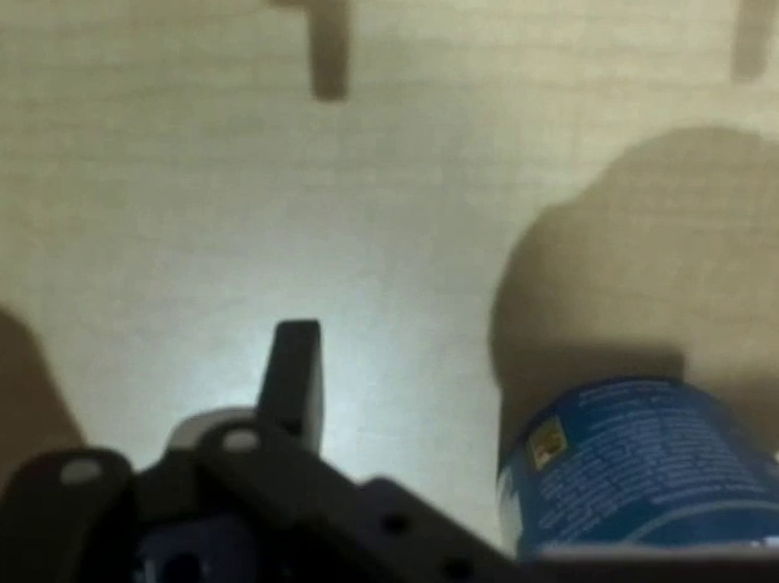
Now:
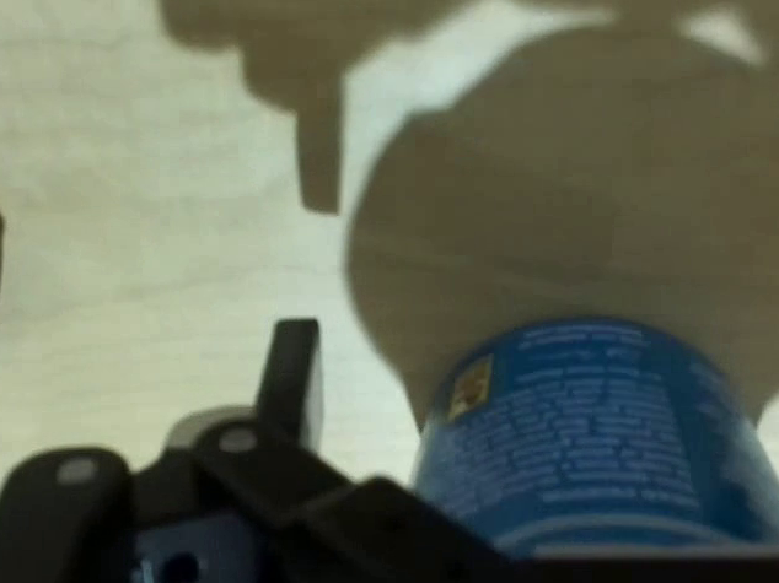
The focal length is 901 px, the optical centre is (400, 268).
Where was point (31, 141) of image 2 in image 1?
hidden
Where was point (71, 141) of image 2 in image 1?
hidden
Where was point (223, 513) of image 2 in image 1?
on the gripper
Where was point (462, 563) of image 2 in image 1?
on the gripper
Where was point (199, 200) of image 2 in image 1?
out of view
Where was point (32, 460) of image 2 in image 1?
on the gripper
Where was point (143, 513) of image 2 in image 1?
on the gripper
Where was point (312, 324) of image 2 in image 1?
on the gripper
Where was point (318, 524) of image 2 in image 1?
on the gripper
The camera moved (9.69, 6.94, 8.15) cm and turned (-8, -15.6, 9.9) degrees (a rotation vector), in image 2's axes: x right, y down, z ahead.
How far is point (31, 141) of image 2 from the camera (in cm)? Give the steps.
Same point in image 1: hidden, so can't triangulate
Estimated depth ≈ 18.6 cm
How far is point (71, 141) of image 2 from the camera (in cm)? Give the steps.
Same point in image 1: hidden, so can't triangulate
Estimated depth ≈ 18.5 cm
